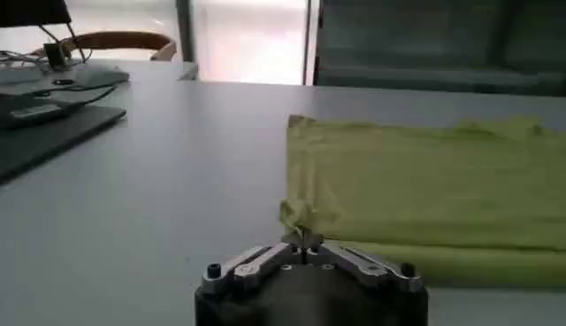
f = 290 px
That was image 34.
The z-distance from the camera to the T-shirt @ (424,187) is 313 millimetres.
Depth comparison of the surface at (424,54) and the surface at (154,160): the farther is the surface at (424,54).
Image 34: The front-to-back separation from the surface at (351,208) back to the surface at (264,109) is 244 millimetres.
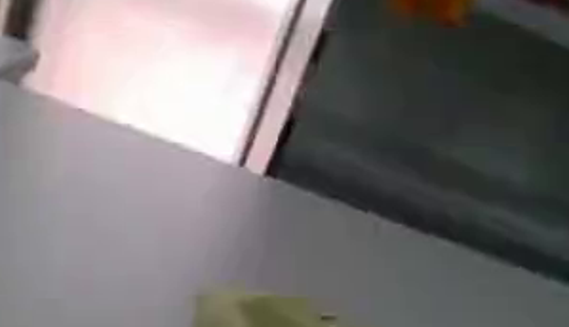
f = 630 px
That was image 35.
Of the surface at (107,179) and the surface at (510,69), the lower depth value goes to the surface at (107,179).
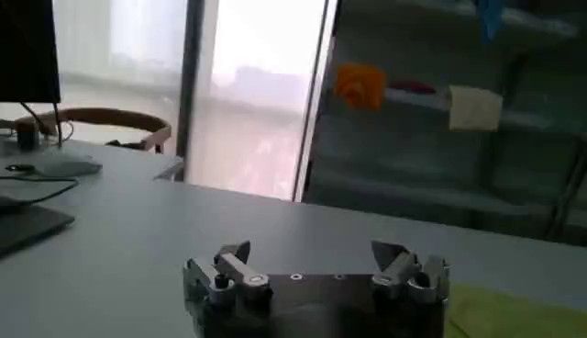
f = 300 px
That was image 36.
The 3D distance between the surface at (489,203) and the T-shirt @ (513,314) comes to 975 millimetres.
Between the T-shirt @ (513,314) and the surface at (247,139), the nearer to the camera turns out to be the T-shirt @ (513,314).
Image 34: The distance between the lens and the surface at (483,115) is 535 millimetres.
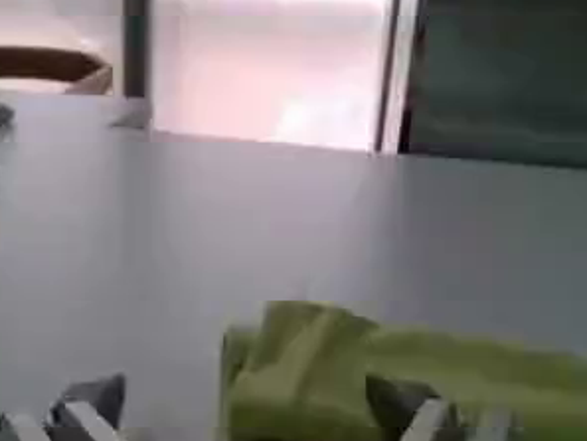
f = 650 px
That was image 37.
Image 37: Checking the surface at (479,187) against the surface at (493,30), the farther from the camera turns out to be the surface at (493,30).
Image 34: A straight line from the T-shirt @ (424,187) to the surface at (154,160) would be 308 millimetres long.
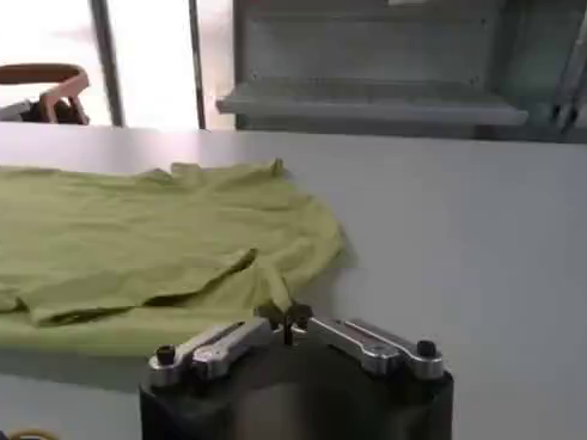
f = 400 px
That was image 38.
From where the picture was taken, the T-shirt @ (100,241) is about 364 millimetres away.
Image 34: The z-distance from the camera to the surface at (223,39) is 1694 millimetres.
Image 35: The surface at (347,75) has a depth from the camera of 1565 millimetres.
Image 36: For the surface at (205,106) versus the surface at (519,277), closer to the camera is the surface at (519,277).
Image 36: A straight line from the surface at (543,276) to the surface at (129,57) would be 1988 millimetres long.
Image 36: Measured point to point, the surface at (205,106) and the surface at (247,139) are 310 millimetres apart.
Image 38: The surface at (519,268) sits 346 millimetres from the camera.
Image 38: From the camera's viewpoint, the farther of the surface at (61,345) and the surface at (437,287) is the surface at (437,287).
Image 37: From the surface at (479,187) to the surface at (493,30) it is 1062 millimetres.
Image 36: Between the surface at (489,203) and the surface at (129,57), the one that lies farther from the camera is the surface at (129,57).
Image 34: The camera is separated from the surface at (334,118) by 491 millimetres.
